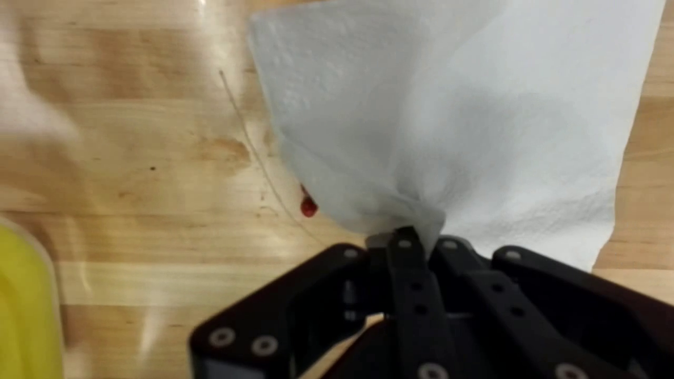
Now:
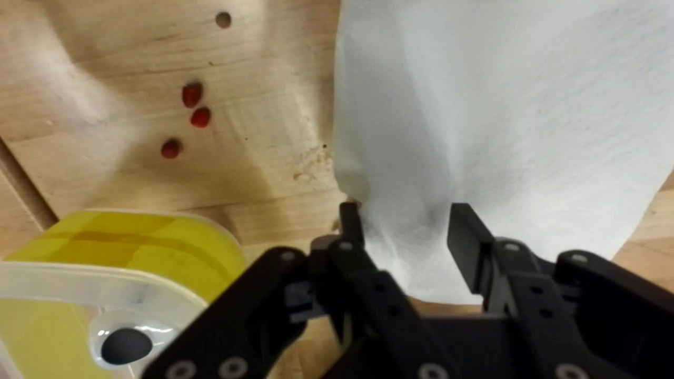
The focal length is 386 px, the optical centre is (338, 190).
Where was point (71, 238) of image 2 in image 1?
out of view
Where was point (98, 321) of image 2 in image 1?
out of view
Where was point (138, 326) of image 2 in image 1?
out of view
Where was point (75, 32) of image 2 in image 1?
out of view
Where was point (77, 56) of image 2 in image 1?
out of view
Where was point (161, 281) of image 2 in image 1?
out of view
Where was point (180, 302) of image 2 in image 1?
out of view
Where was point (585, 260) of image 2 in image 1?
on the gripper
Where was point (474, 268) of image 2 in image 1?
on the gripper
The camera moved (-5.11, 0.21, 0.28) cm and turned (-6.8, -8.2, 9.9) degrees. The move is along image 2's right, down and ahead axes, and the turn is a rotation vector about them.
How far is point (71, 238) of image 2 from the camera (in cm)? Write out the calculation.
In image 1: out of view, so can't triangulate
Estimated depth ≈ 16.6 cm
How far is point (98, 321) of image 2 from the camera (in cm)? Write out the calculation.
In image 1: out of view, so can't triangulate
Estimated depth ≈ 18.2 cm
